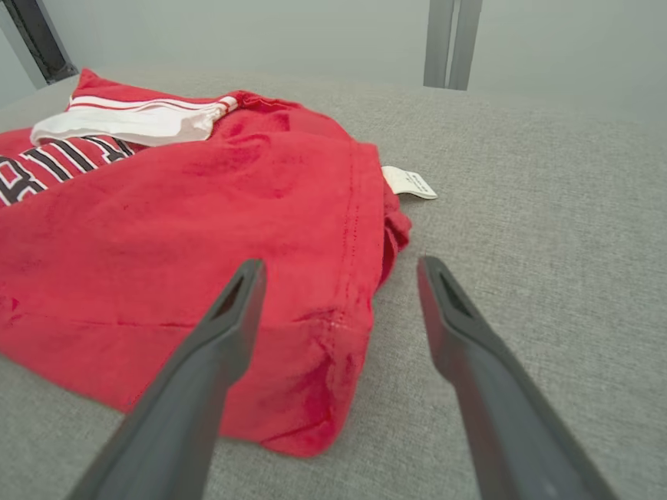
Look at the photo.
Out of point (464, 125) and point (352, 250), which one is the farther away?
Point (464, 125).
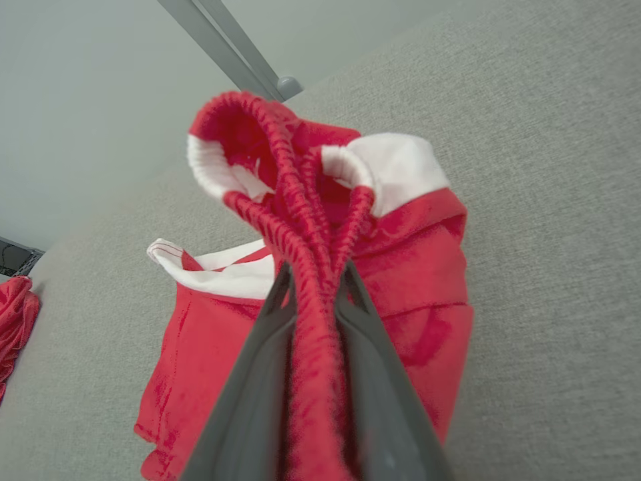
Out of point (485, 97) and point (588, 449), which one is the farther away?
Point (485, 97).
